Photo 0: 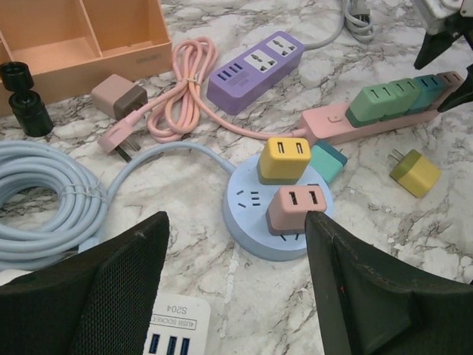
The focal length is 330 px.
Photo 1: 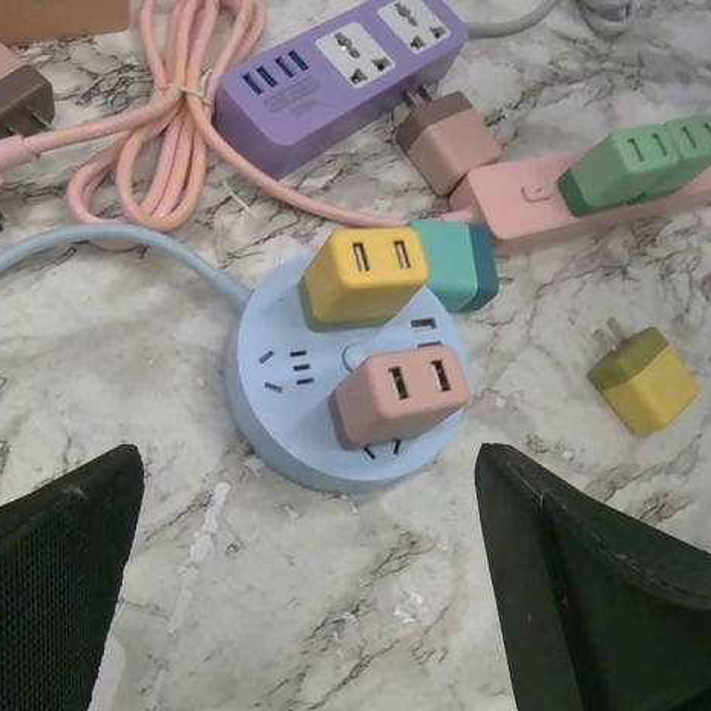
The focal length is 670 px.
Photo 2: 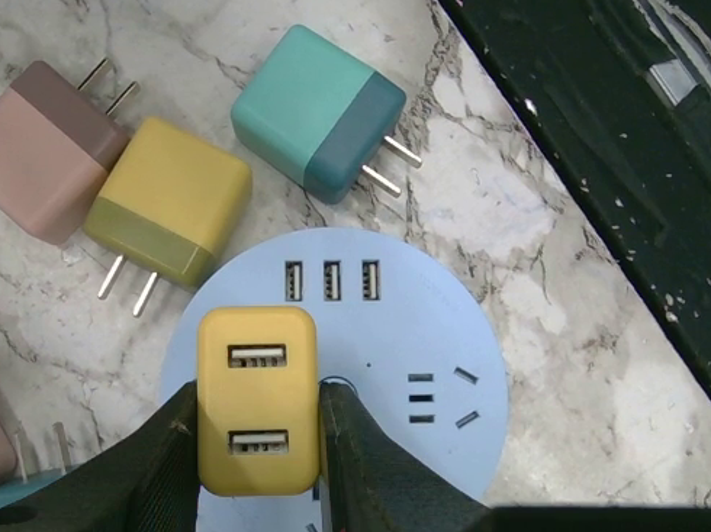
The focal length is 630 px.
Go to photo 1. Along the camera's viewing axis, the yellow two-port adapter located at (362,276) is 252mm out.
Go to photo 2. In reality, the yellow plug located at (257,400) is 25mm wide.
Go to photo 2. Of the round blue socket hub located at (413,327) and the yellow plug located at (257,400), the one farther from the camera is the round blue socket hub.
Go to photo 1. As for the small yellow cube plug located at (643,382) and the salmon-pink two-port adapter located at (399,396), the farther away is the small yellow cube plug.
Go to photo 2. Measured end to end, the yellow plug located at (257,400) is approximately 39mm.
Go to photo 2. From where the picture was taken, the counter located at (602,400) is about 225mm away.
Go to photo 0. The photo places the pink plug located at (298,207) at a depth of 265mm.
